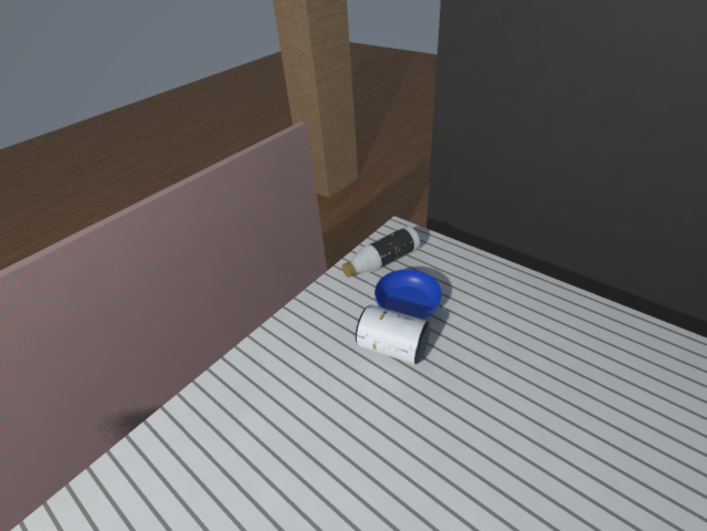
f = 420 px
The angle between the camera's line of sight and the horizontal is 41 deg.
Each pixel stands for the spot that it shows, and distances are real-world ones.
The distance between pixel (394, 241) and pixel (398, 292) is 11 cm.
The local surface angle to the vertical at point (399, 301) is 90 deg.
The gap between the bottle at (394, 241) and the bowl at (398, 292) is 4 cm.
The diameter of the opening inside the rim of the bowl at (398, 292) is 12 cm.
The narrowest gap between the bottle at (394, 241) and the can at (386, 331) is 12 cm.
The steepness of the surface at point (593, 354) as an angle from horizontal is 0 deg.
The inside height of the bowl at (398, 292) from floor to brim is 3 cm.
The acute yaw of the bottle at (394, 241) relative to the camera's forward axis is 58 deg.
